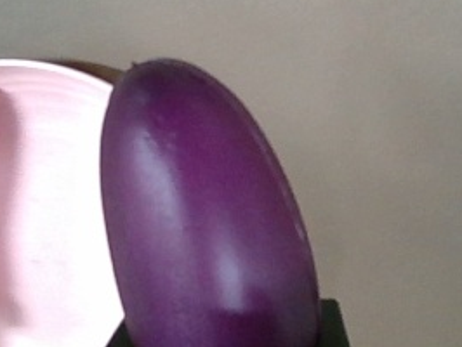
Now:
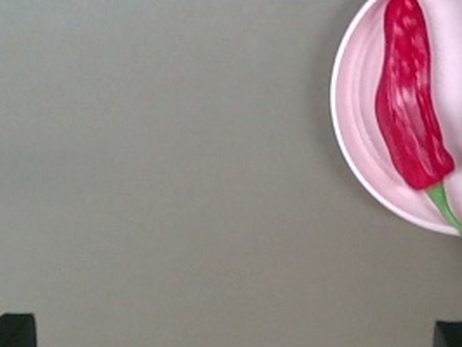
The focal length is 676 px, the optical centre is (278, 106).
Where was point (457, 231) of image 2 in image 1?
out of view
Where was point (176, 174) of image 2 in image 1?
out of view
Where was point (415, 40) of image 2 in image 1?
out of view
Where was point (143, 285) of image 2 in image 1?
out of view
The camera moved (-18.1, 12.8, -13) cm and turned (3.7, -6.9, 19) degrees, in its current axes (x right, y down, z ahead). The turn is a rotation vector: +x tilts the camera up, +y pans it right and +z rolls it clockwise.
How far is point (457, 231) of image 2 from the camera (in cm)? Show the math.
Same point in image 1: out of view, so can't triangulate
Estimated depth: about 48.2 cm
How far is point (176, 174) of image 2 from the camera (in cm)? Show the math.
Same point in image 1: out of view, so can't triangulate
Estimated depth: about 52.5 cm
